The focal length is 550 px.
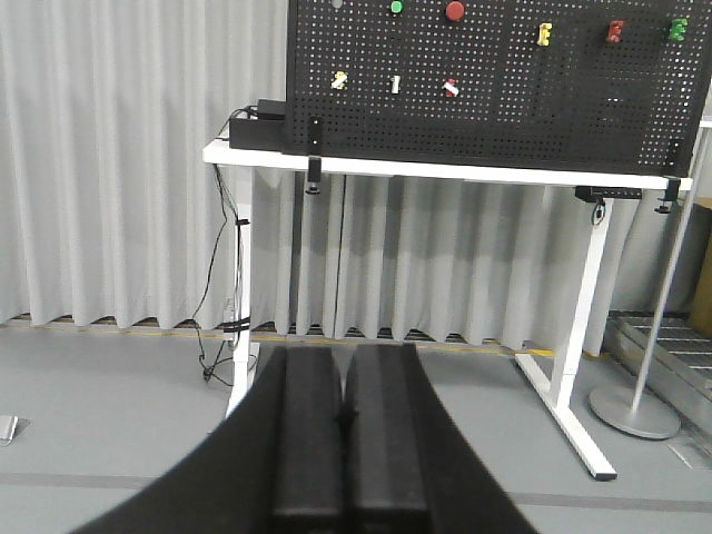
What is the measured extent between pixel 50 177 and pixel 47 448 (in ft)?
3.28

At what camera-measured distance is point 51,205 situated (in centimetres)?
203.0

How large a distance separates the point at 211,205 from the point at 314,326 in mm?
630

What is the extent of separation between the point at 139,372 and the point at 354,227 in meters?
0.90

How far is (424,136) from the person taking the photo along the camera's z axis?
50.64 inches

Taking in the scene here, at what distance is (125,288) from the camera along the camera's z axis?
208.6 centimetres

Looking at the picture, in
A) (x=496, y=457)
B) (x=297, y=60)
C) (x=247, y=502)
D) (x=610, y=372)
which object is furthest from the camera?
(x=610, y=372)

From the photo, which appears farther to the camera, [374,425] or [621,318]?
[621,318]

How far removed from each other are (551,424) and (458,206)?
2.648 ft

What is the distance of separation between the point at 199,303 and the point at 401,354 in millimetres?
2119

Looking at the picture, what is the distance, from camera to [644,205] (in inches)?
87.68

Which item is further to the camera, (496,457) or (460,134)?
(496,457)

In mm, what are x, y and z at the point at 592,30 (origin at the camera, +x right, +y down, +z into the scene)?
(555, -476, 1236)

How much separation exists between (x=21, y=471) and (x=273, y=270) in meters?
1.03

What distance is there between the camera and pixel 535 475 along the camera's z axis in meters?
1.54

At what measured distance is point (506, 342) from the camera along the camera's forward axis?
2.23 m

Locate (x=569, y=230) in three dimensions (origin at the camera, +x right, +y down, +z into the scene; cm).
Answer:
(85.3, -4.6, 209.0)

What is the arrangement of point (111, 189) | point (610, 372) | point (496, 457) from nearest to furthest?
point (496, 457) < point (111, 189) < point (610, 372)

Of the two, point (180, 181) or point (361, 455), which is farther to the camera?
point (180, 181)

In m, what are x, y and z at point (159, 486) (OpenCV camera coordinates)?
(-0.024, 0.031, 0.070)

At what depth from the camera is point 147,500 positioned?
0.07 meters

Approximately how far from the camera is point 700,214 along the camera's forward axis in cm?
221.9

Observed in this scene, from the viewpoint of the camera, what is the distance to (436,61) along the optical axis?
1.24 m
